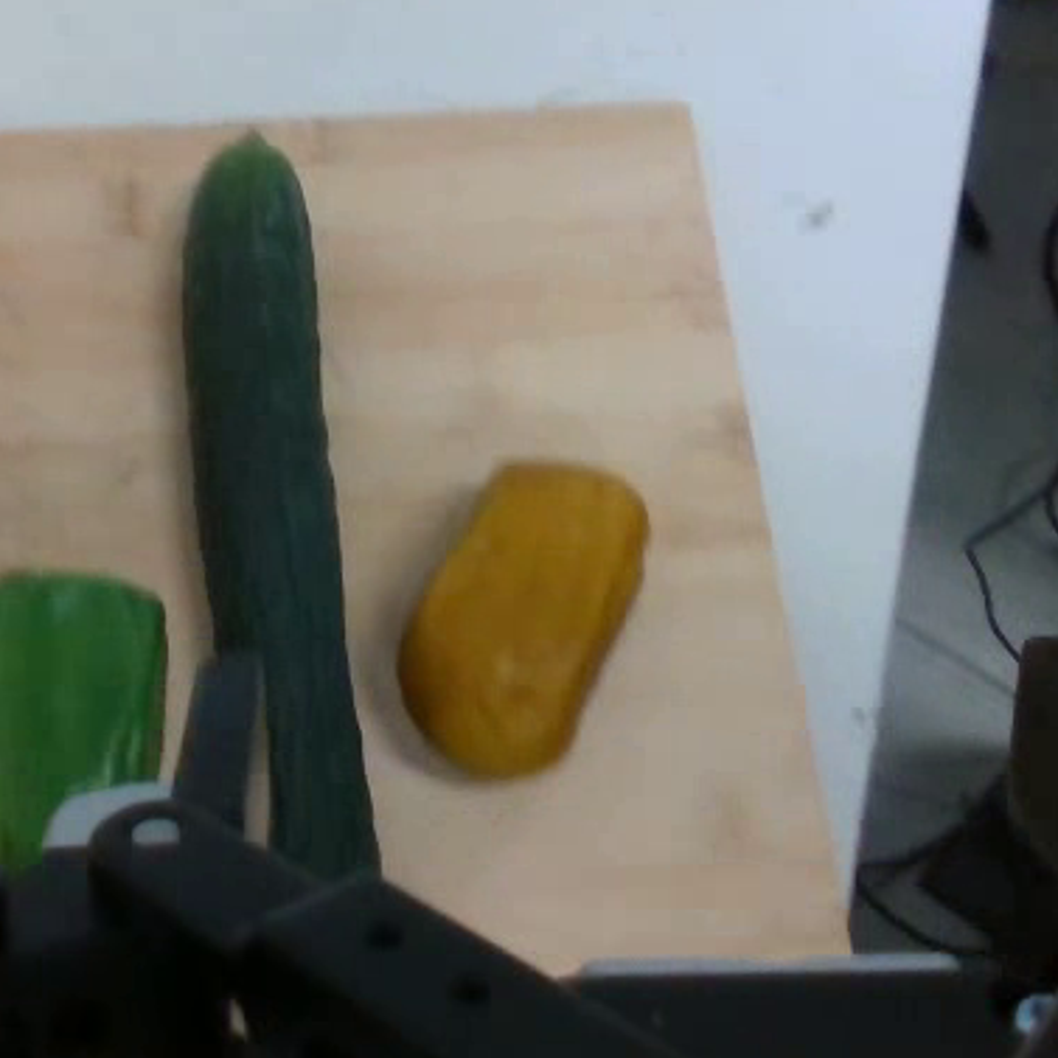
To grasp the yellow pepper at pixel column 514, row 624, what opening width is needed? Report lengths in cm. Approximately 4.9 cm
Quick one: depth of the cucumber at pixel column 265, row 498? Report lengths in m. Approximately 0.466 m
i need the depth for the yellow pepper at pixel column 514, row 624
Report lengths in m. Approximately 0.441 m
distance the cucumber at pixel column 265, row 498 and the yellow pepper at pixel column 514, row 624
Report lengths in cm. Approximately 7.8 cm
